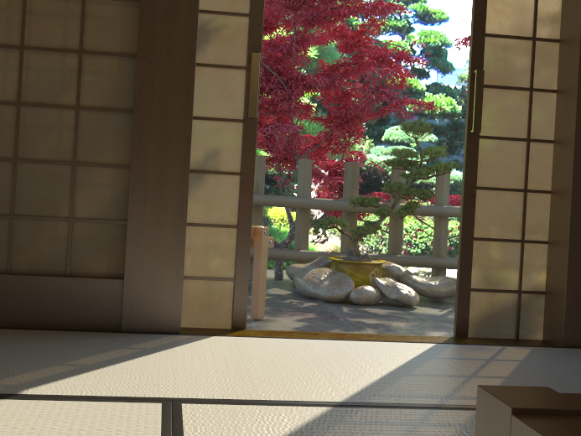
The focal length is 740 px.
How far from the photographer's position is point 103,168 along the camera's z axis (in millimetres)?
3286

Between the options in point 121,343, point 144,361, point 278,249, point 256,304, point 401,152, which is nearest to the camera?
point 144,361

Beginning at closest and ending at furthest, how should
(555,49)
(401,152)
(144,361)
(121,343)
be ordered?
1. (144,361)
2. (121,343)
3. (555,49)
4. (401,152)

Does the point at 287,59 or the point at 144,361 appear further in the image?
the point at 287,59

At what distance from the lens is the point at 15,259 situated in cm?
324

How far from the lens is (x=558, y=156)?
3.68m

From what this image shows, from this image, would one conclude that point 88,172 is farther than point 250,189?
No

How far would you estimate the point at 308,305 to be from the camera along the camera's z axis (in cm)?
500

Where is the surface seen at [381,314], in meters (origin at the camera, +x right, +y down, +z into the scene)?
(0.57, 0.62, 4.82)

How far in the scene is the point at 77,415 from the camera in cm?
208

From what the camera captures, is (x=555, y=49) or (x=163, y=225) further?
(x=555, y=49)

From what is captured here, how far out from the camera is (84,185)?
328 cm

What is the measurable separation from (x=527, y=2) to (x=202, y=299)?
216cm

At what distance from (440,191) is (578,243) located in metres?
2.82

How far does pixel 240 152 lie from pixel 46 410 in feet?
5.56

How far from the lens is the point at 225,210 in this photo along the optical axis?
138 inches

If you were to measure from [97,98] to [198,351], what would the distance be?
1.21 m

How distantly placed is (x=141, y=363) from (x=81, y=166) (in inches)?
40.1

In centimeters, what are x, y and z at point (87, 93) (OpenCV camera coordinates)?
(-91, -56, 326)

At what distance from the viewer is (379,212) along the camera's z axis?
5539mm

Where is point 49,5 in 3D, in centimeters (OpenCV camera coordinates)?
(-107, -94, 321)

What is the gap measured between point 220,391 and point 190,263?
3.76 feet

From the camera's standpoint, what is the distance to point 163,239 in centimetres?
325
